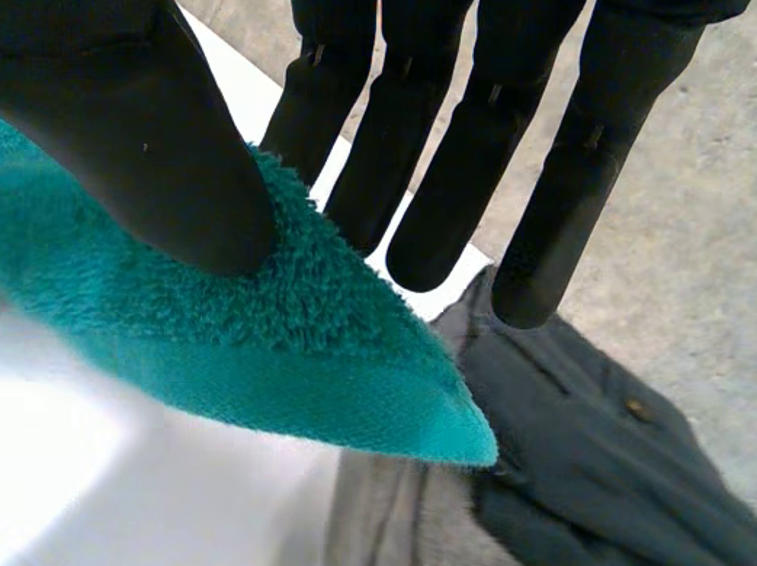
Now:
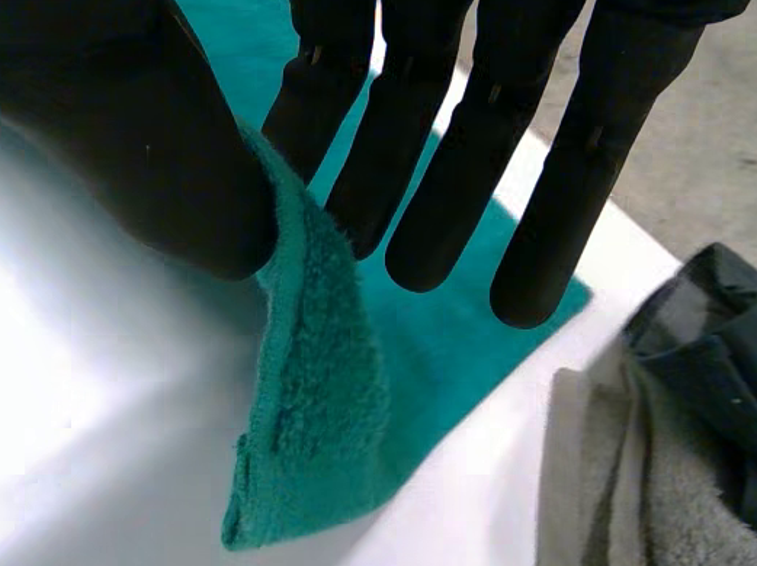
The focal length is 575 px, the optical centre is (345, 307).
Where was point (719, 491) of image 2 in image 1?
[471, 503]
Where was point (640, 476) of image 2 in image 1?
[416, 493]
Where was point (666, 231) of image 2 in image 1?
[481, 236]
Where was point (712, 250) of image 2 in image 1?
[484, 273]
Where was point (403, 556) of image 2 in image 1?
out of view
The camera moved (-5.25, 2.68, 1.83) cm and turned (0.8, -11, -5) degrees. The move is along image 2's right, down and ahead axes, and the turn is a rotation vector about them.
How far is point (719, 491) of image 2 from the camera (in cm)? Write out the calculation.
In image 1: (471, 503)
Lens distortion: small
Without the rotation = (471, 503) rotated by (-0.8, 11, 5) degrees = (574, 540)
Shift in x = 574 - 719 = -145 px
Pixels from centre = 574 - 345 = 229 px
Depth = (focal length · move right - pixels from centre · move ahead) / shift = (575 · (-5.25) - 229 · 1.83) / (-145) = (-3018.75 - 419.07) / (-145) = -3437.82 / (-145) = 23.7 cm
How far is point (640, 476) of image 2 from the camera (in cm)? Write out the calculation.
In image 1: (416, 493)
Lens distortion: small
Without the rotation = (416, 493) rotated by (-0.8, 11, 5) degrees = (515, 520)
Shift in x = 515 - 640 = -125 px
Pixels from centre = 515 - 345 = 170 px
Depth = (focal length · move right - pixels from centre · move ahead) / shift = (575 · (-5.25) - 170 · 1.83) / (-125) = (-3018.75 - 311.1) / (-125) = -3329.85 / (-125) = 26.6 cm
